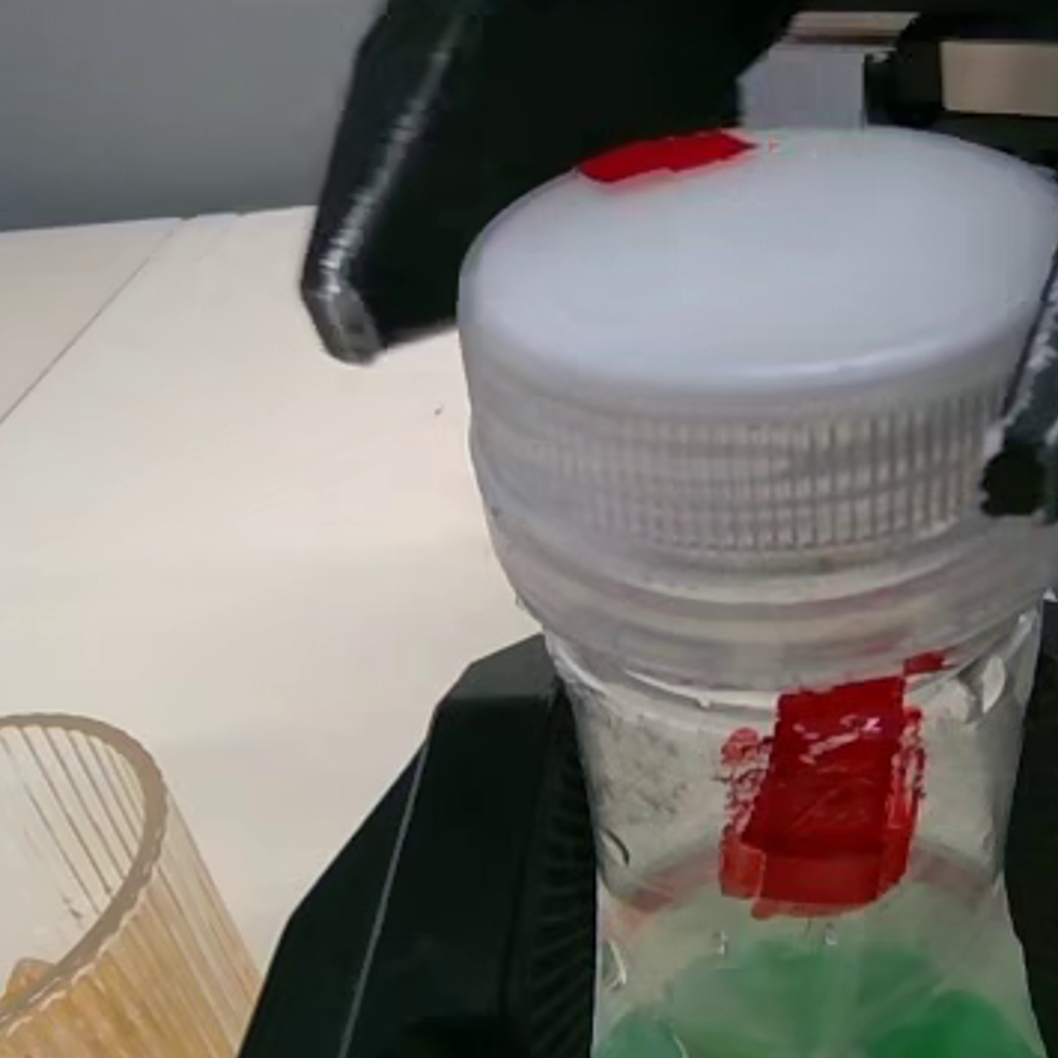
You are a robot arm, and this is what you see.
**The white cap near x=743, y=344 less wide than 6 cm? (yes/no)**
yes

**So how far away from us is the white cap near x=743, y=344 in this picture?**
Somewhere near 5.7 cm.

